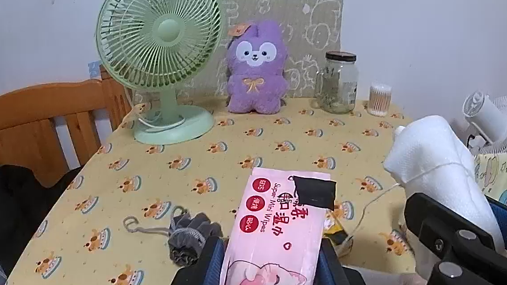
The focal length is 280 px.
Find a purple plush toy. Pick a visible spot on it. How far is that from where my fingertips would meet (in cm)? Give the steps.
Where the fingertips would meet: at (265, 245), depth ≈ 13.1 cm
Purple plush toy: at (257, 68), depth ≈ 57.1 cm
Forward = object depth - fingertip depth = 57.1 - 13.1 = 44.0 cm
Right of the fingertips ≈ -2.0 cm
Down from the fingertips ≈ -26.4 cm
Total distance = √(forward² + right² + down²) = √(44.0² + (-2.0)² + (-26.4)²) = 51.4 cm
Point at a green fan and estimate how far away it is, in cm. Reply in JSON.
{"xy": [160, 57], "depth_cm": 37.7}
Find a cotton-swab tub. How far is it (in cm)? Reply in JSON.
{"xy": [379, 93], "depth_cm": 59.8}
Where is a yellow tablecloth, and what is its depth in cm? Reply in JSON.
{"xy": [173, 182], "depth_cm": 38.7}
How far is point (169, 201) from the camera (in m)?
0.352
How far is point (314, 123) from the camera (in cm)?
57.0
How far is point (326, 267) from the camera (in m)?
0.098
